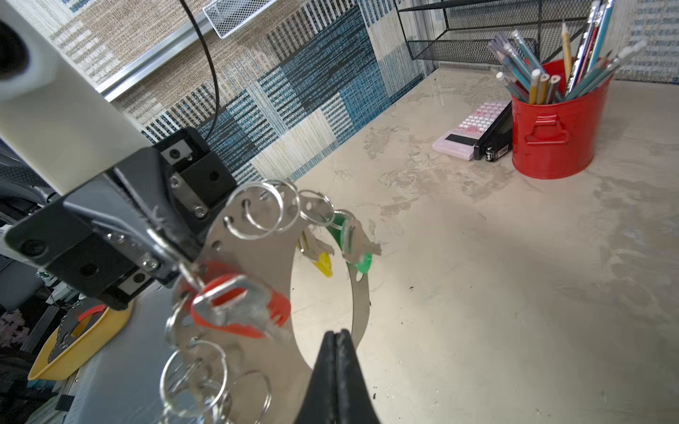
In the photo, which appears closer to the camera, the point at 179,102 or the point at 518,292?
the point at 518,292

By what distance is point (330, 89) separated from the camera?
0.69m

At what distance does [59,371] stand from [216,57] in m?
0.83

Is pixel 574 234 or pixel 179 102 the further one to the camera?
pixel 179 102

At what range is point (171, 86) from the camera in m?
0.55

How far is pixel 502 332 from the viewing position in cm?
26.3

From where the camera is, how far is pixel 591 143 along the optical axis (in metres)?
0.30

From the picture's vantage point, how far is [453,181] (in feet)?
1.38

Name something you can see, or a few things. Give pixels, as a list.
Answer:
- keyring (254, 249)

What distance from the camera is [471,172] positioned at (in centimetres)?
41.4

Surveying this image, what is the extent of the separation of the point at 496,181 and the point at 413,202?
13.0 centimetres

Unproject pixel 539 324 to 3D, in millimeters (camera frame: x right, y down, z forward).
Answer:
(215, 114, 252)

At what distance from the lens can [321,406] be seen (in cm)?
6.1

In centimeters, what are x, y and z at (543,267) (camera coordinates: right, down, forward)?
(24.4, 6.4, 28.1)

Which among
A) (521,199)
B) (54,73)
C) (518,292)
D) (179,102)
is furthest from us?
(179,102)

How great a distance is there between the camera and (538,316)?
0.26 m

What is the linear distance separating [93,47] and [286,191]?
2.221 ft

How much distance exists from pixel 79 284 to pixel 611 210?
19.31 inches
